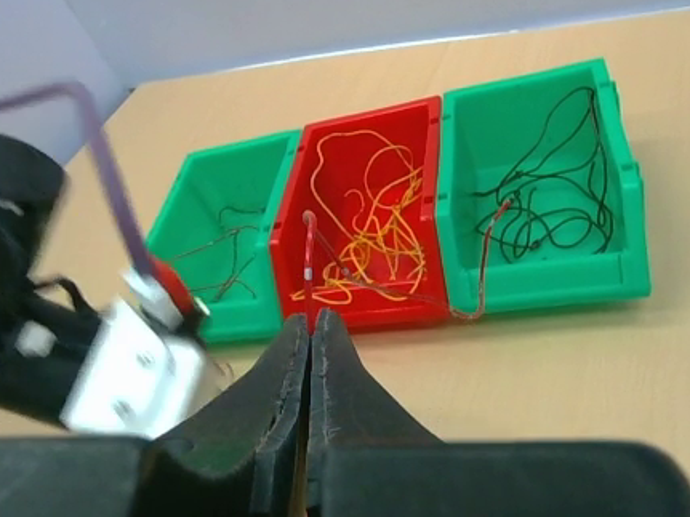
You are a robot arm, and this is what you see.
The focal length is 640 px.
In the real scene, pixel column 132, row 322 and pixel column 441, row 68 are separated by 51.9 cm, point to point.
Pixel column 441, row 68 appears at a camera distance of 67.2 cm.
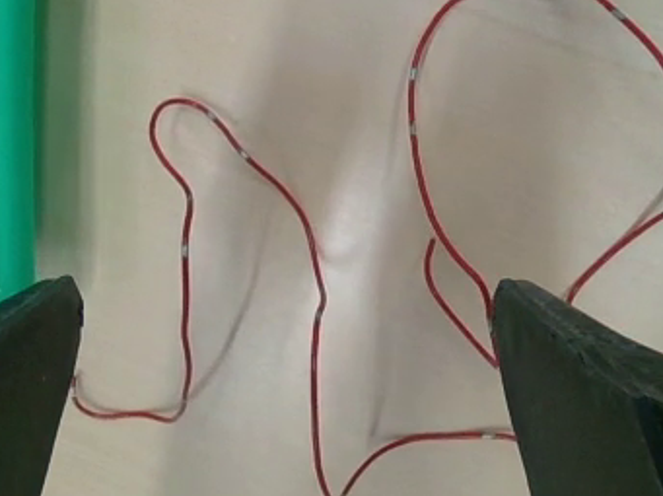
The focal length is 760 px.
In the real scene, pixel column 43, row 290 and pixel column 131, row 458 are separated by 11.6 cm, point to point.
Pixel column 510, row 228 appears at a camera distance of 19.4 cm.
